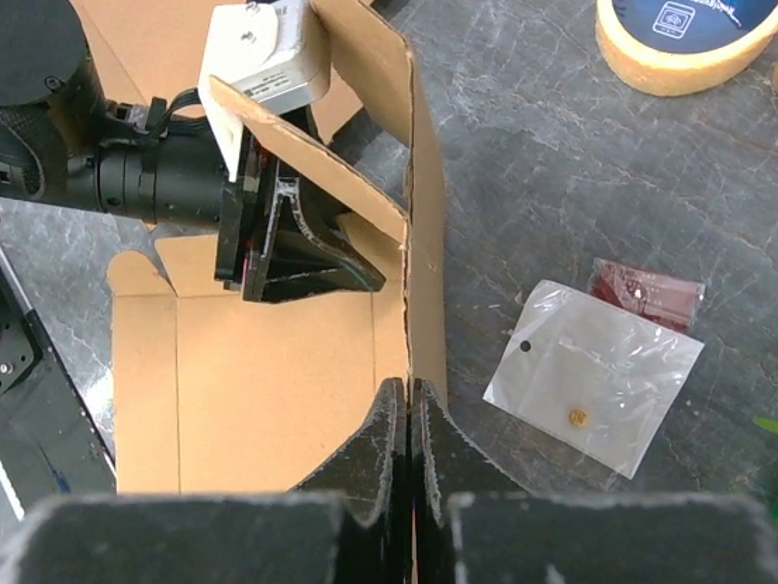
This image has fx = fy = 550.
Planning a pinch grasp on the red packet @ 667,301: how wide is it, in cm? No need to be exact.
Approx. 3 cm
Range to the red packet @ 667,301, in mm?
Approx. 341 mm
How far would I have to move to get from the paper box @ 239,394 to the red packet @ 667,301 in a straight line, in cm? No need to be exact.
Approx. 30 cm
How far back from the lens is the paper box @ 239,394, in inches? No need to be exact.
Approx. 16 in
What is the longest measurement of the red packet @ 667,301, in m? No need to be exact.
Approx. 0.07 m
